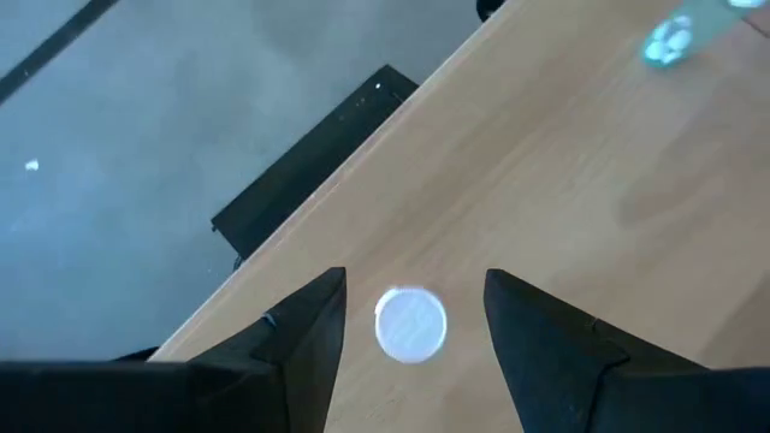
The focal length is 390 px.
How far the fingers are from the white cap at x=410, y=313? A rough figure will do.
I estimate 4 cm.
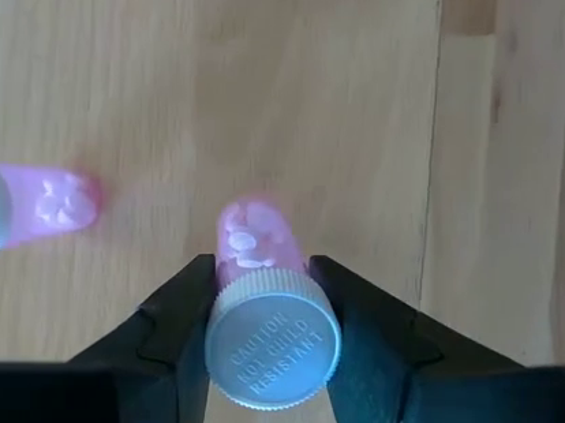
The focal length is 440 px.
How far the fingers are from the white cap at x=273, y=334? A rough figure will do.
I estimate 3 cm.
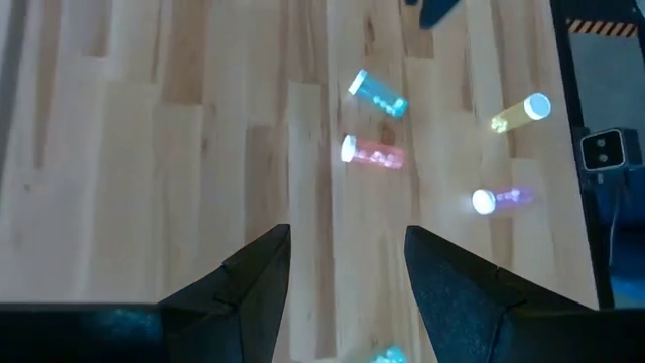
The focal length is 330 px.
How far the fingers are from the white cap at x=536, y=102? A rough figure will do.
I estimate 32 cm.
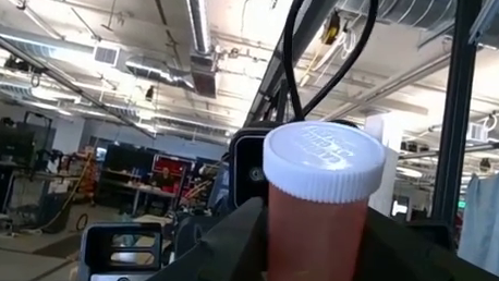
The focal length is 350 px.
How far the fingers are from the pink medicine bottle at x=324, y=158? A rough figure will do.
I estimate 4 cm.
